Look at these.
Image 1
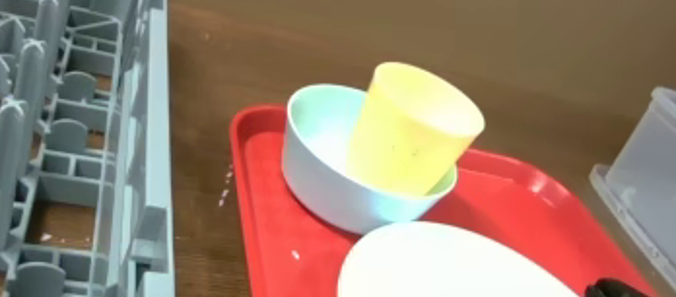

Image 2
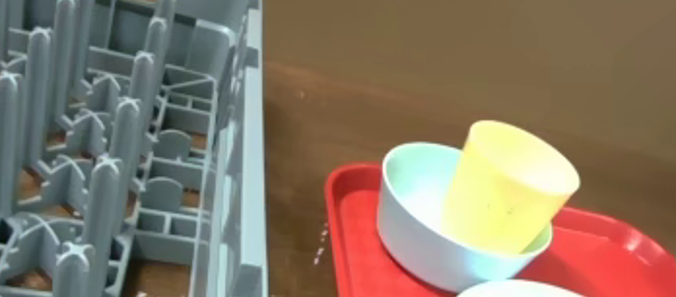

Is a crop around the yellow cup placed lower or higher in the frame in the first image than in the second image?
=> higher
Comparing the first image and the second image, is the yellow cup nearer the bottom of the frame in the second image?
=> yes
